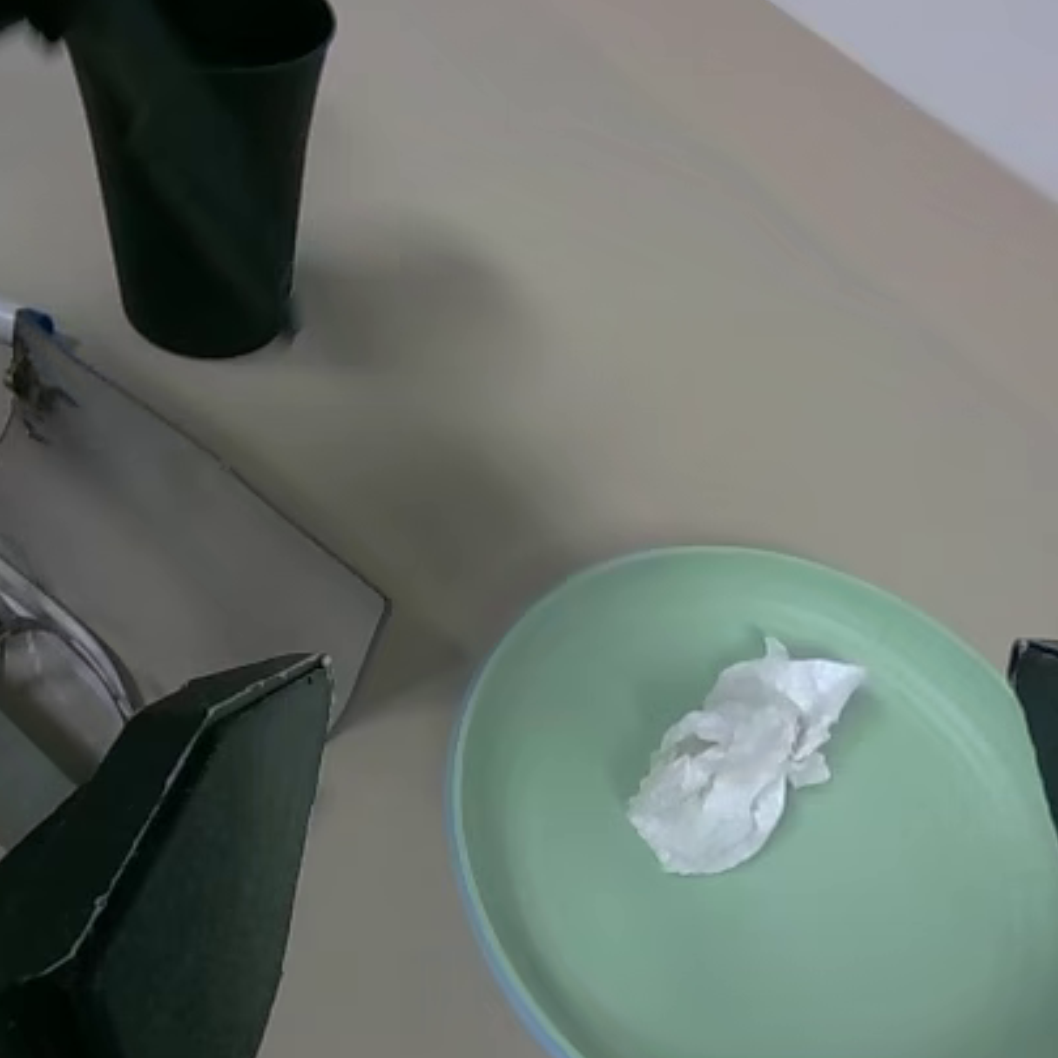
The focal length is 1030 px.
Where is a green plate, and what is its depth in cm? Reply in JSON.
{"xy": [889, 967], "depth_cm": 28.2}
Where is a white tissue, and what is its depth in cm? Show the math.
Position in the image: (709, 803)
Opposite edges: (701, 711), (787, 790)
Size in the image = √((787 - 701)² + (790 - 711)²) = 117 px
Physical size ≈ 3.3 cm
Distance from the camera = focal length × physical size / size in the image = 1030 × 3.3 / 117 = 29.1 cm
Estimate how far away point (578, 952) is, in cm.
26.4
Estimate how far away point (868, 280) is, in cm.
50.3
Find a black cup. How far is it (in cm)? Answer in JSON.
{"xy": [262, 1], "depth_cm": 32.4}
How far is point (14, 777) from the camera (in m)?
0.246
